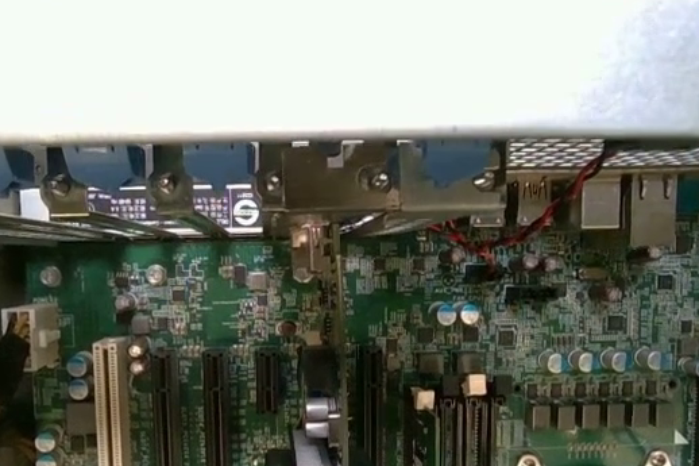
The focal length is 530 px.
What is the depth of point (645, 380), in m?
0.219
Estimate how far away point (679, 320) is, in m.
0.217
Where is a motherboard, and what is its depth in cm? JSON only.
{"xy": [525, 378], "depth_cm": 21.8}
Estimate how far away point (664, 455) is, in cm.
22.0
